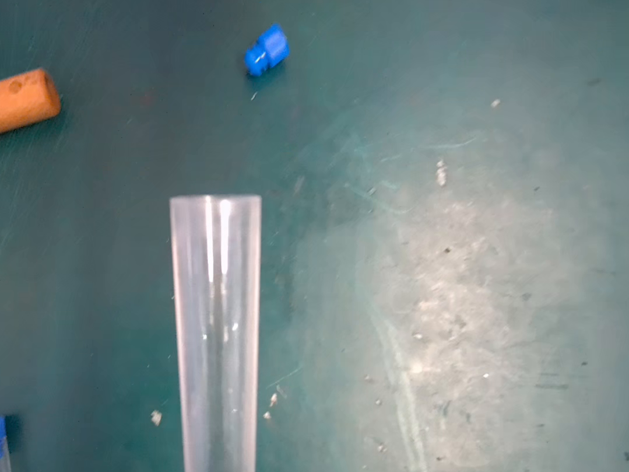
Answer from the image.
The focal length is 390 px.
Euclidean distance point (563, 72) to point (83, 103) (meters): 0.249
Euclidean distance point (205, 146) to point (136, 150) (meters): 0.039
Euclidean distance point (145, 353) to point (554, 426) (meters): 0.202
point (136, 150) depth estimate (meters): 0.207
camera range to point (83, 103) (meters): 0.208
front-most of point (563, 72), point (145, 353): point (145, 353)
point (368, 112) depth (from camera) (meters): 0.227
